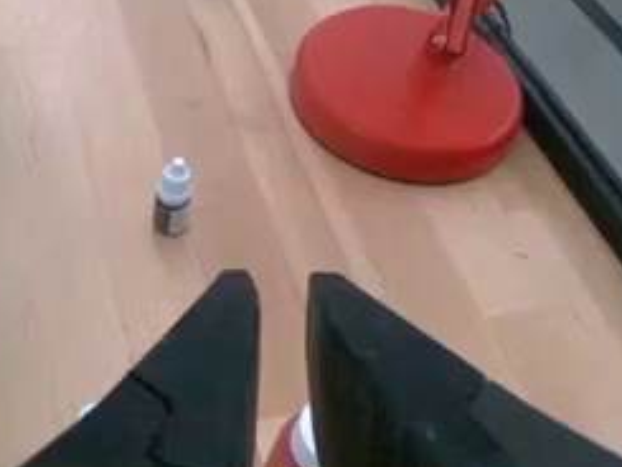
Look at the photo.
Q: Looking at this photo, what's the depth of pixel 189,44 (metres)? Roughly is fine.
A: Around 0.55 m.
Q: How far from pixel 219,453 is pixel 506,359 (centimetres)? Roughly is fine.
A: roughly 39 cm
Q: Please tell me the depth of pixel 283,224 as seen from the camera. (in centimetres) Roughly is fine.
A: It's roughly 46 cm from the lens.
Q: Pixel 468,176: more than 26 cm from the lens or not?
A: yes
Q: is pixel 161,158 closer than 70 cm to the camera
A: yes
